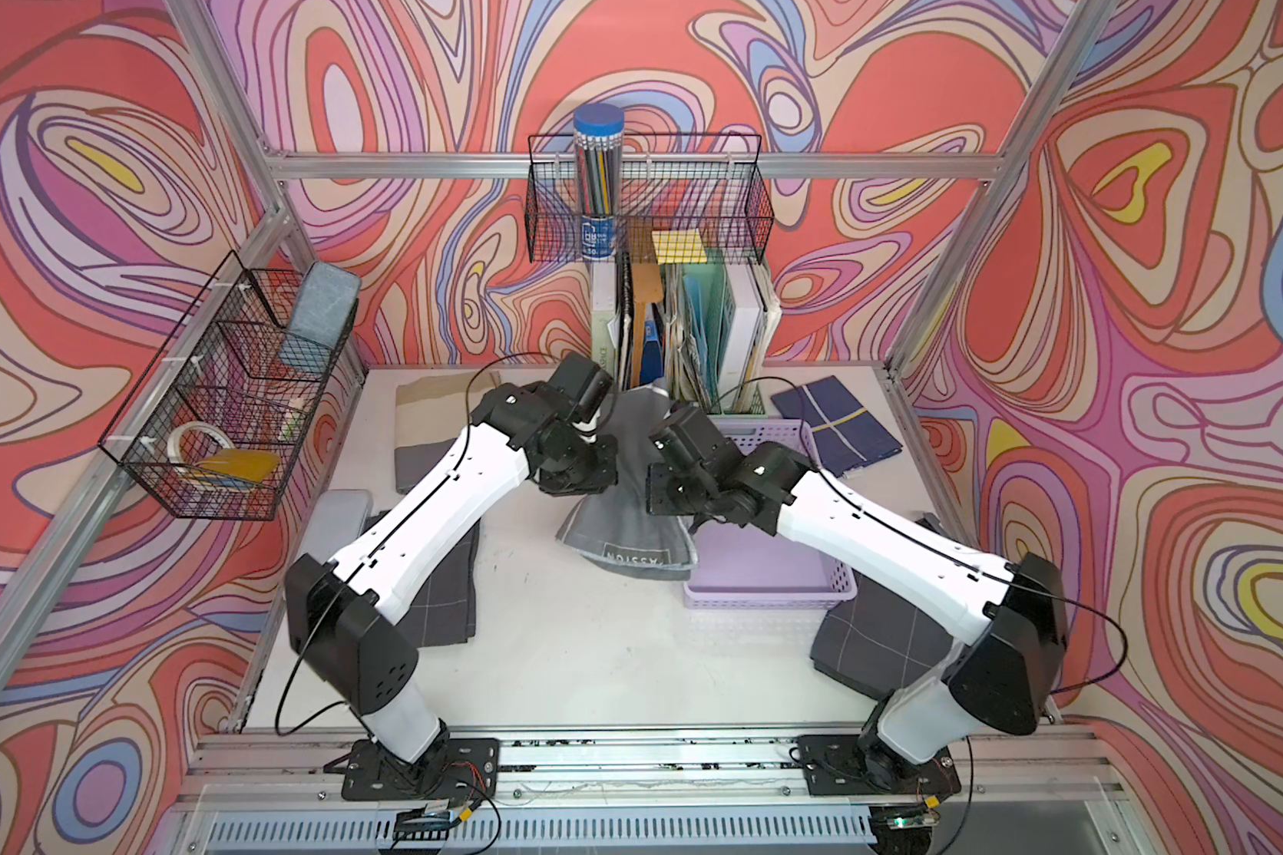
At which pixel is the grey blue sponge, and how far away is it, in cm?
(329, 295), 82.5 cm
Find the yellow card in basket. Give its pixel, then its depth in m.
(229, 461), 0.684 m
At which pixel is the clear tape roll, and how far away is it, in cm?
(226, 440), 74.8 cm
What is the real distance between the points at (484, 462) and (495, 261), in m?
0.67
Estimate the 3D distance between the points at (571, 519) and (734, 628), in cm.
33.1
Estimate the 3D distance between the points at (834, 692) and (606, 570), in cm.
38.1
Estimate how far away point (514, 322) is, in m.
1.18
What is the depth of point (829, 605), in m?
0.87
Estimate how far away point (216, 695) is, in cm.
81.0
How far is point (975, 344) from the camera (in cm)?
102.8
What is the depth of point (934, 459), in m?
1.13
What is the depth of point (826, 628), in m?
0.86
